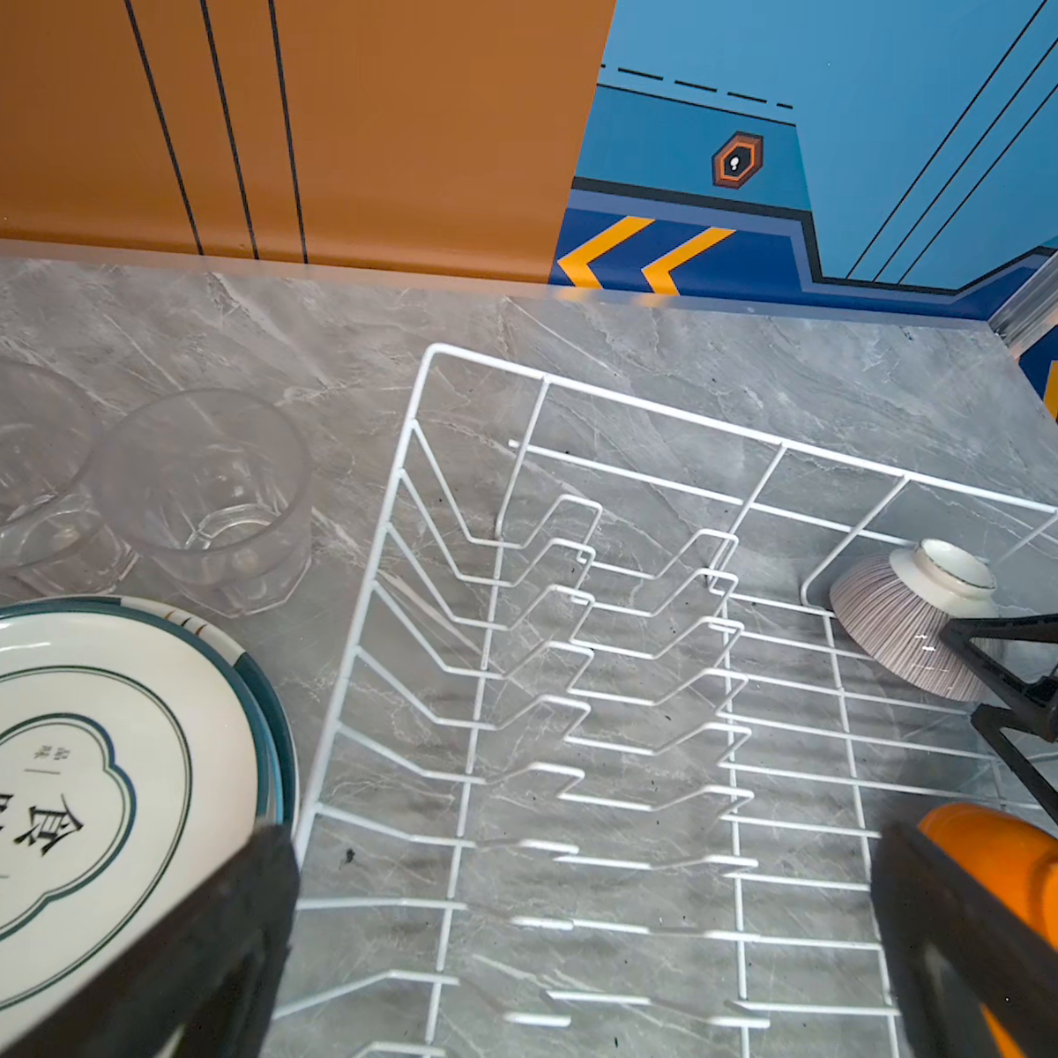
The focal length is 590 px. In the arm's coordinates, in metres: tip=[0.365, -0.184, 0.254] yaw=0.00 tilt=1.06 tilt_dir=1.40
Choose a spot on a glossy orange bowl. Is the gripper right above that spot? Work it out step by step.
Glossy orange bowl: at (1048, 890)
Spot straight below the gripper: (443, 904)
Error right in the picture ≈ 0.282 m
Error up in the picture ≈ 0.002 m
Picture right, in the arm's axes = (cos(yaw), sin(yaw)) = (cos(0.00), sin(0.00)) = (1.000, 0.000)
Picture up, in the arm's axes = (-sin(yaw), cos(yaw)) = (0.000, 1.000)
Move = error right * picture right + error up * picture up = 0.282 * (1.000, 0.000) + 0.002 * (0.000, 1.000) = (0.282, 0.002) m
New position = tip + move = (0.365, -0.184) + (0.282, 0.002) = (0.647, -0.182) m
Distance to move = sqrt(0.282^2 + 0.002^2) = 0.282 m
Lined up (within 0.02 m)? 0.282 >= 0.02, so no
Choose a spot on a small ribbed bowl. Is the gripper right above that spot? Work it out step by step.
Small ribbed bowl: at (899, 615)
Spot straight below the gripper: (443, 904)
Error right in the picture ≈ 0.250 m
Error up in the picture ≈ 0.138 m
Picture right, in the arm's axes = (cos(yaw), sin(yaw)) = (cos(0.00), sin(0.00)) = (1.000, 0.000)
Picture up, in the arm's axes = (-sin(yaw), cos(yaw)) = (0.000, 1.000)
Move = error right * picture right + error up * picture up = 0.250 * (1.000, 0.000) + 0.138 * (0.000, 1.000) = (0.250, 0.138) m
New position = tip + move = (0.365, -0.184) + (0.250, 0.138) = (0.615, -0.046) m
Distance to move = sqrt(0.250^2 + 0.138^2) = 0.286 m
Lined up (within 0.02 m)? 0.286 >= 0.02, so no
